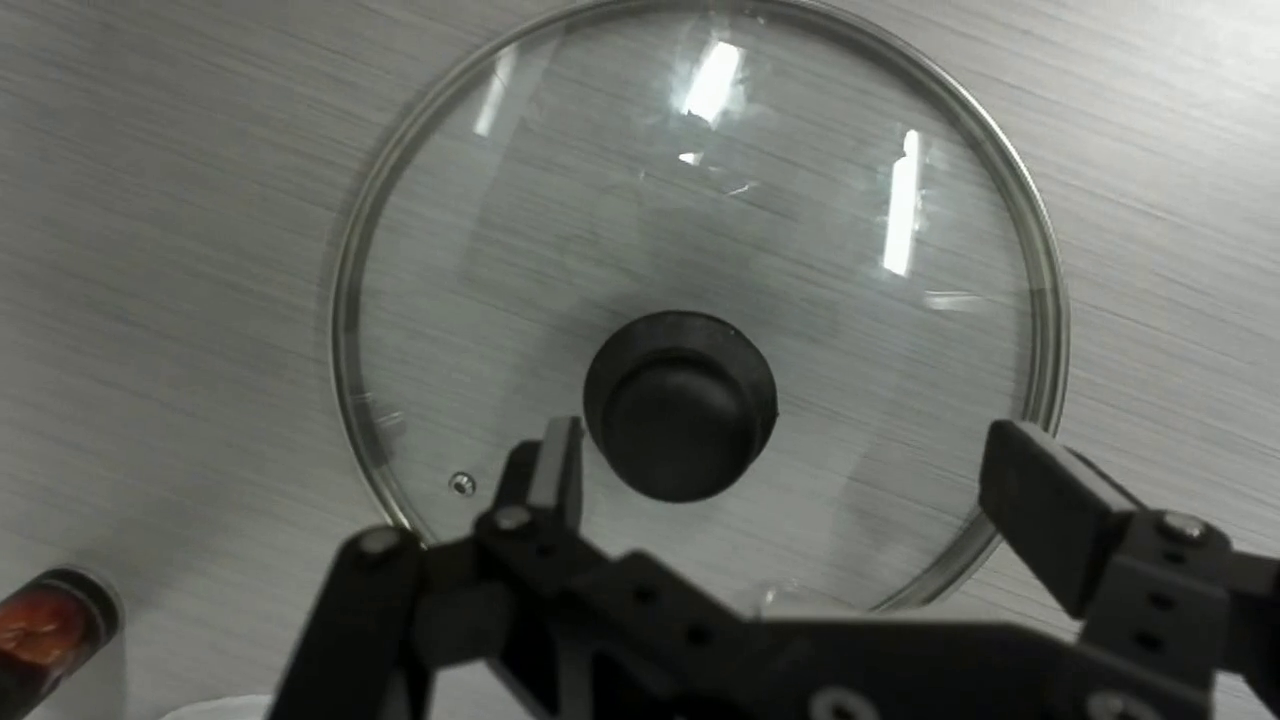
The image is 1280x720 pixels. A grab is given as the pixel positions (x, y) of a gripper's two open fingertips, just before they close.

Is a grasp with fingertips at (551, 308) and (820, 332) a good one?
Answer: No

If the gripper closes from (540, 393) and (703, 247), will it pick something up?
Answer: No

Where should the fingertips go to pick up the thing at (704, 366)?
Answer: [[556, 367], [809, 399]]

